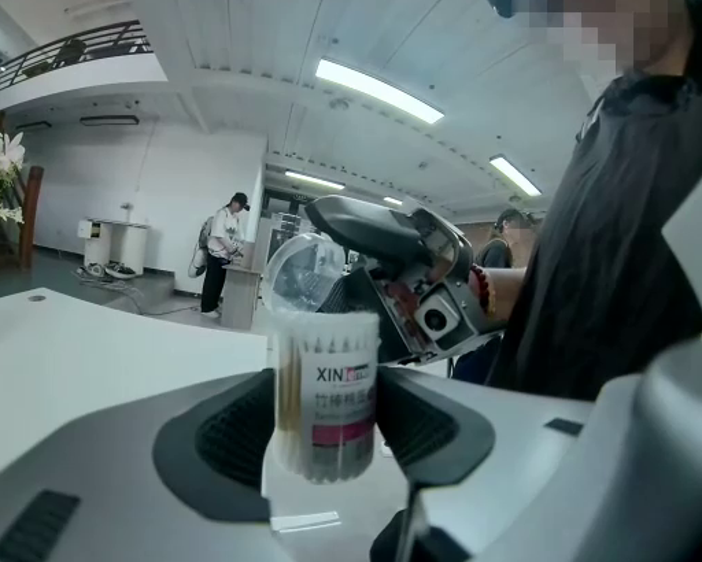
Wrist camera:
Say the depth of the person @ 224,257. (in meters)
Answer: 2.2 m.
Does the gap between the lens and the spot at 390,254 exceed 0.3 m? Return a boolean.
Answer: False
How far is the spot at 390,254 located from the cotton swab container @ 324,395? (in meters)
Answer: 0.1 m.
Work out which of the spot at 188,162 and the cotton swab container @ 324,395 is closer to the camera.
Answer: The cotton swab container @ 324,395.
